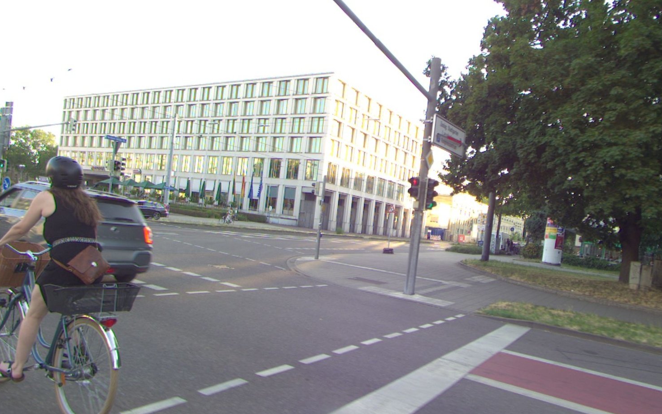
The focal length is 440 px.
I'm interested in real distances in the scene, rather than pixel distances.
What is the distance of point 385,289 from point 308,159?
187ft

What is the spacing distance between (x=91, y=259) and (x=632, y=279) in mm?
18759

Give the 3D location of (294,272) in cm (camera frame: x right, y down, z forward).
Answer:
(-120, 210, 1488)

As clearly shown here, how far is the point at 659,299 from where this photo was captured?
45.9 ft

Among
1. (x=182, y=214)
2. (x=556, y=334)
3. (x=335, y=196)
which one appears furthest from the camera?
(x=335, y=196)

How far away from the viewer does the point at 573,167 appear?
472 inches

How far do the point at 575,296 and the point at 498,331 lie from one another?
7.74 meters

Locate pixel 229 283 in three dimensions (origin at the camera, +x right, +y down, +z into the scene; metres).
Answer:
(-2.35, 1.73, 10.53)

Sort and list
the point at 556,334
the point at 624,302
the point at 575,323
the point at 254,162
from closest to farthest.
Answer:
the point at 556,334 → the point at 575,323 → the point at 624,302 → the point at 254,162

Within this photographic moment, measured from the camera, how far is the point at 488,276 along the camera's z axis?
18237mm

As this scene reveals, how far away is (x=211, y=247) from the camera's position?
1814 centimetres

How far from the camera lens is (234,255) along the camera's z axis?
657 inches

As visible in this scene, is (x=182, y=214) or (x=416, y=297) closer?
(x=416, y=297)

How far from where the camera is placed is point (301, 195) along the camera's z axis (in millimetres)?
69277

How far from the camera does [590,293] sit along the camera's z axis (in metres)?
14.8

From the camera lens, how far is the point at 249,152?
3013 inches

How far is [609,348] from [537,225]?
33.6 metres

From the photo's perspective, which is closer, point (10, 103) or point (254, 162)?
point (10, 103)

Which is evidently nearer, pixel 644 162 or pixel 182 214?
pixel 644 162

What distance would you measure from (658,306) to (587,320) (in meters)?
4.95

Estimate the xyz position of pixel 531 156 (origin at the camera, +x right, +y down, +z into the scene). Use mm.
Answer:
(6344, -1556, 13618)

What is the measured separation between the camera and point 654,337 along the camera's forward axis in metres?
8.59

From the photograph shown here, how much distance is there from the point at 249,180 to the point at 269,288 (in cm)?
6707
